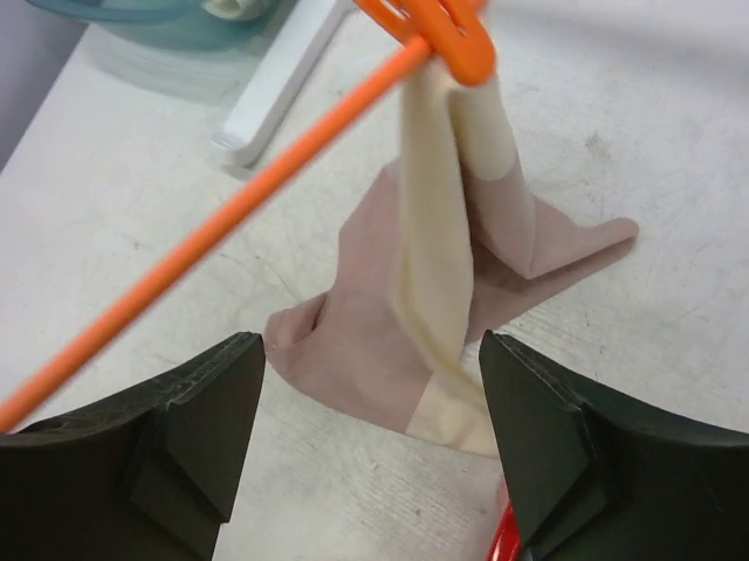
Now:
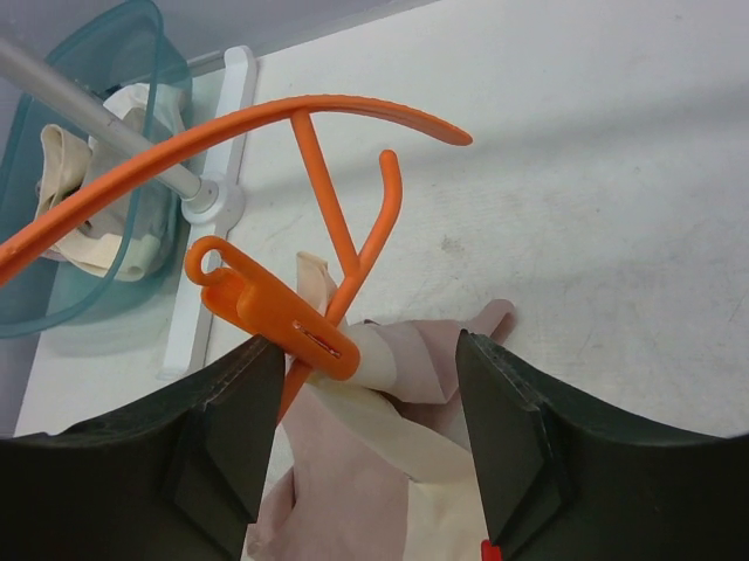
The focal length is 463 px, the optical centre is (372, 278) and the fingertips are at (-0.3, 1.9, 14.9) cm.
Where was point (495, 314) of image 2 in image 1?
[614, 233]
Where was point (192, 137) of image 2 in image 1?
out of view
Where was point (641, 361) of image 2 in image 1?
[741, 355]
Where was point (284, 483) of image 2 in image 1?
[314, 304]
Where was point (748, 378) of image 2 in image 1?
out of view
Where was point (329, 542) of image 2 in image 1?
[337, 376]
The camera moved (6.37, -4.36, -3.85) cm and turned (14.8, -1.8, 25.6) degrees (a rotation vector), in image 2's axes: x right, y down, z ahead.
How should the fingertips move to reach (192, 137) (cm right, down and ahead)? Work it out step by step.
Match in image 1: out of view, so can't triangulate
Depth ≈ 13.3 cm
Right of the camera = (x − centre x) × depth ÷ focal length = (192 − 372) × 13.3 ÷ 463 = -5.2 cm
Down from the camera = (y − centre y) × depth ÷ focal length = (137 − 278) × 13.3 ÷ 463 = -4.1 cm
From the fingertips = (right, down, depth) − fingertips = (-5.2, -4.1, 13.3) − (-0.3, 1.9, 14.9) = (-4.9, -6.0, -1.6) cm
Between the fingers? no
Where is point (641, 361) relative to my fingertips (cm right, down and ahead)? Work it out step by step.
Match in image 1: (741, 355)
Lens distortion: small
Corrected for the turn = (741, 355) rotated by (-14.8, 1.8, -25.6) degrees = (801, 298)
Disparity in x = 801 − 641 = 160 px
Pixels from centre = 801 − 372 = 429 px
Depth = (focal length × move right − pixels from centre × move ahead) ÷ disparity = (463 × 6.37 − 429 × (-3.85)) ÷ 160 = (2949.31 − (-1651.65)) ÷ 160 = 4600.96 ÷ 160 = 28.8 cm
Right of the camera ≈ 17.0 cm
Down from the camera ≈ 5.2 cm
From the fingertips = (right, down, depth) − fingertips = (17.0, 5.2, 28.8) − (-0.3, 1.9, 14.9) = (17.3, 3.3, 13.9) cm
Between the fingers? no
